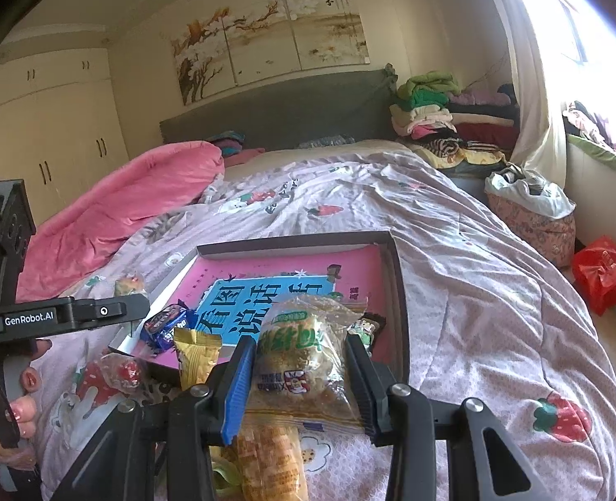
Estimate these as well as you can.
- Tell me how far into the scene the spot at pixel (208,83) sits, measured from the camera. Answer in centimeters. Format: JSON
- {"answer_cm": 190.8}
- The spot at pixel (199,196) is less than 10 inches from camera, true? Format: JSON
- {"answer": false}
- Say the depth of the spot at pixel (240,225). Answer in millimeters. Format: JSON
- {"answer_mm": 498}
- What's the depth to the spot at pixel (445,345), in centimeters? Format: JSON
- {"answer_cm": 19.3}
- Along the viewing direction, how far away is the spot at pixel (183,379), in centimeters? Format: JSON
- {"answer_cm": 14.2}
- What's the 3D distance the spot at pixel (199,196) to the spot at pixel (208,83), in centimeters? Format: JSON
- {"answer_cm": 182.0}
